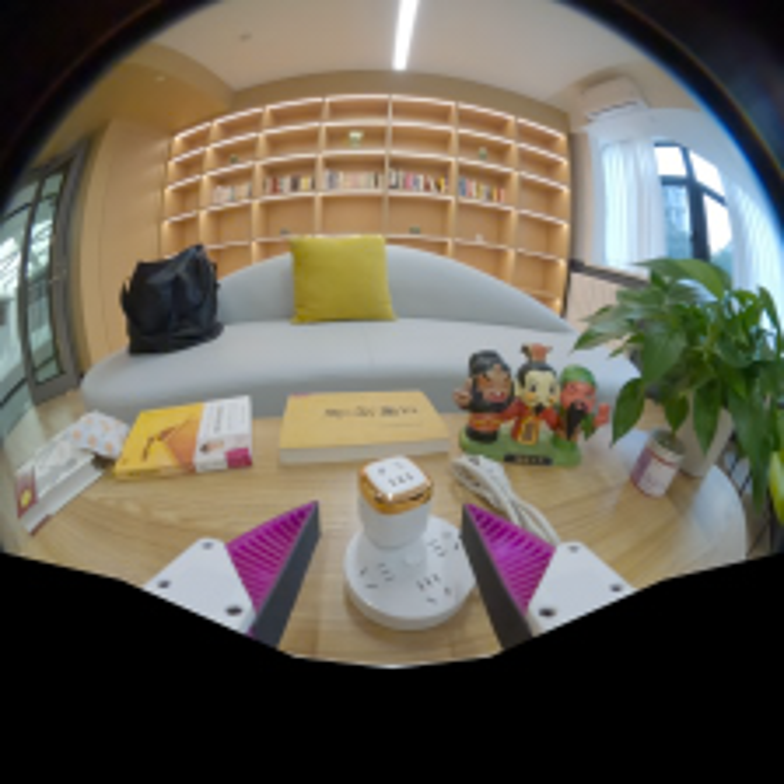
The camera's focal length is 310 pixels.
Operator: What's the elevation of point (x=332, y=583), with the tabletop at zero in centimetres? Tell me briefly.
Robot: Relative to the tabletop, the height of point (x=332, y=583) is 0.0 centimeters.
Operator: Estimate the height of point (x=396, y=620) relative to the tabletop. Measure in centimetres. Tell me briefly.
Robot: Relative to the tabletop, the height of point (x=396, y=620) is 2.1 centimeters.
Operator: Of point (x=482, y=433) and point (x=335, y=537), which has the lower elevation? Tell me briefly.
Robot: Of point (x=482, y=433) and point (x=335, y=537), point (x=335, y=537) is lower.
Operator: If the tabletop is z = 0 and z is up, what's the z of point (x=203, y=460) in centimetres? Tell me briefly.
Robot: Relative to the tabletop, the height of point (x=203, y=460) is 1.6 centimeters.
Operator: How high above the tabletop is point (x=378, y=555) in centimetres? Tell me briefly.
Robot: Point (x=378, y=555) is 2.9 centimeters above the tabletop.
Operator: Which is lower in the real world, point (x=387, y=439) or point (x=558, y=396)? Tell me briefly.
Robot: The one that's lower is point (x=387, y=439).
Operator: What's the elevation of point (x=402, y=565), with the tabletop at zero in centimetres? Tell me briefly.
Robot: Measured up from the tabletop, point (x=402, y=565) is at 2.9 centimeters.
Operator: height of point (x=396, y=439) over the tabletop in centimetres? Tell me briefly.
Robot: Measured up from the tabletop, point (x=396, y=439) is at 2.1 centimeters.
